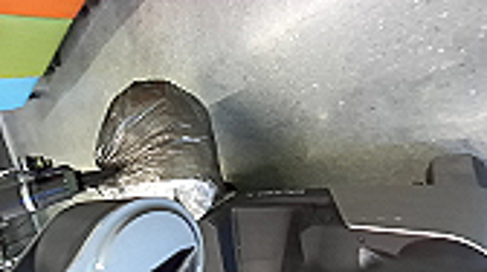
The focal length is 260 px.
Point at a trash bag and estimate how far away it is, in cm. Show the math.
Pixel: (155, 146)
Edge pixels: (103, 130), (215, 156)
Apparent span = sqrt((215 - 103)**2 + (156 - 130)**2) = 115 px
Physical span ~ 23.6 cm
Depth = focal length * physical span / apparent span = 260 * 23.6 / 115 = 53.4 cm
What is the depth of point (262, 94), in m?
0.69
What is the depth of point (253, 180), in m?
0.78
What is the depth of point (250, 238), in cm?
51.7
